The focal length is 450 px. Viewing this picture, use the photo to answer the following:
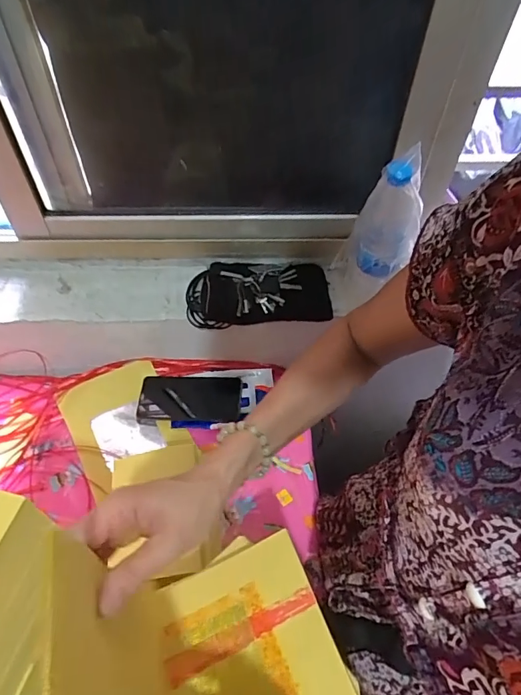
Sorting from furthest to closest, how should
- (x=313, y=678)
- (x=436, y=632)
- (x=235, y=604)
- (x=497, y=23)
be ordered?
(x=497, y=23)
(x=235, y=604)
(x=313, y=678)
(x=436, y=632)

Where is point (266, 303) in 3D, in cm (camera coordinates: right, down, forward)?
(0.8, -6.5, 67.4)

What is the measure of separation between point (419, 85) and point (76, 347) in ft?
2.010

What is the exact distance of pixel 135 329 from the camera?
709mm

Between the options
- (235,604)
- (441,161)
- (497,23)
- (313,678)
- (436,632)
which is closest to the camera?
(436,632)

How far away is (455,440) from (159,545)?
0.198 meters

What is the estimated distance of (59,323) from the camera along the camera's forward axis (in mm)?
699

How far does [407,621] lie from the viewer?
0.311 m

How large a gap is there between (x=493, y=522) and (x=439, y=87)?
49.6 cm

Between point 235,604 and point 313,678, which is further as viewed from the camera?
point 235,604

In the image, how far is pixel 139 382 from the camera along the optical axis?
2.509 feet

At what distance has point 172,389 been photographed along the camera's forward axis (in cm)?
79.5

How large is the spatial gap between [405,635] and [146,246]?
1.983 feet

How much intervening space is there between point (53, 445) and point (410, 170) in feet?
2.111

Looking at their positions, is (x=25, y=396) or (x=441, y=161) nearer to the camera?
(x=441, y=161)

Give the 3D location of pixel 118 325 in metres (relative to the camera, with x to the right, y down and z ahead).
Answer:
(-0.220, -0.035, 0.702)

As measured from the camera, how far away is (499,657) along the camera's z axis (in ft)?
0.725

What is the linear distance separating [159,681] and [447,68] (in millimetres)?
680

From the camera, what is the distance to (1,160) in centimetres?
63.1

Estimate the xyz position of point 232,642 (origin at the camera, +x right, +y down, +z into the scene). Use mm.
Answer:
(-25, 259, 398)

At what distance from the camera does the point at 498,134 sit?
1.385m

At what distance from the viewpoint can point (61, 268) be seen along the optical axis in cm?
74.2
